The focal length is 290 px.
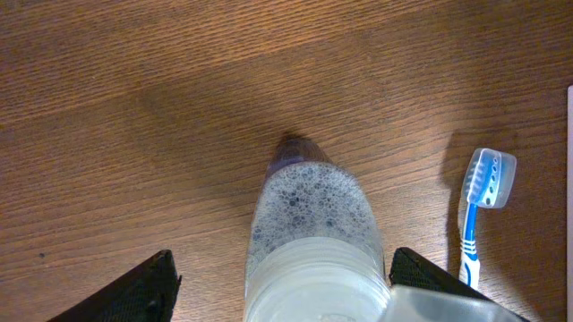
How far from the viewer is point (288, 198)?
0.094 meters

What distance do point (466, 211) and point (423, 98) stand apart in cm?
7.9

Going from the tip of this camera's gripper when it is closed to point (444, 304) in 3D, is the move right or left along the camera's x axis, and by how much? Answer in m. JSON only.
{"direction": "right", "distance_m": 0.037}

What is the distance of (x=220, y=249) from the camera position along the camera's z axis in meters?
0.202

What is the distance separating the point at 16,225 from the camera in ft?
0.658

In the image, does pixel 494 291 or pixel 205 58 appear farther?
pixel 494 291

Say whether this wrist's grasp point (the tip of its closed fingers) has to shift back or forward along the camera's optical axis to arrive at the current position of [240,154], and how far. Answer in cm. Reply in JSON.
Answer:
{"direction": "forward", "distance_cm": 9.7}

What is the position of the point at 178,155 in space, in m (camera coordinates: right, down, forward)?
(-0.072, -0.004, 0.192)

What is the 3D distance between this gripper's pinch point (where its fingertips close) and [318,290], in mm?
21

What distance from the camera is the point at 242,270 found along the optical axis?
0.670 ft

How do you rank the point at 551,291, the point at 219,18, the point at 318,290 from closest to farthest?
the point at 318,290
the point at 219,18
the point at 551,291

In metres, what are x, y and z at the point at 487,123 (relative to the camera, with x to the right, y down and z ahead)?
(0.130, -0.025, 0.187)

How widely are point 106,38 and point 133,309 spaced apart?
0.178 meters

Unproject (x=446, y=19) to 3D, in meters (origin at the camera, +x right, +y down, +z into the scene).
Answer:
(0.098, -0.088, 0.178)

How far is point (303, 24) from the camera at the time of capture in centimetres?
17.9

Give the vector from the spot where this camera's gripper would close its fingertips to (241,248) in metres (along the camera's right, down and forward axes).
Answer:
(-0.031, 0.026, 0.106)

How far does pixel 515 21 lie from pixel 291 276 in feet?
0.682

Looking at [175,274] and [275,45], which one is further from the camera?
[275,45]

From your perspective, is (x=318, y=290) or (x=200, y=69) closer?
(x=318, y=290)

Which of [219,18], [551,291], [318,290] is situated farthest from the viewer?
[551,291]

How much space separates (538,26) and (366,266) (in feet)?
0.648

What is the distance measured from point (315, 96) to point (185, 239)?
0.430 ft

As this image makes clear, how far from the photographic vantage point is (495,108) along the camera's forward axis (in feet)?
0.608

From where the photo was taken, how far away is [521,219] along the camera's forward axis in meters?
0.197

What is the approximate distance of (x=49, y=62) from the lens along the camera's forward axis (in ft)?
0.604

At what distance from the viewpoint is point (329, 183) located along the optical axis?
96mm

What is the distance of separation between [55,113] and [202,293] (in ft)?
0.517
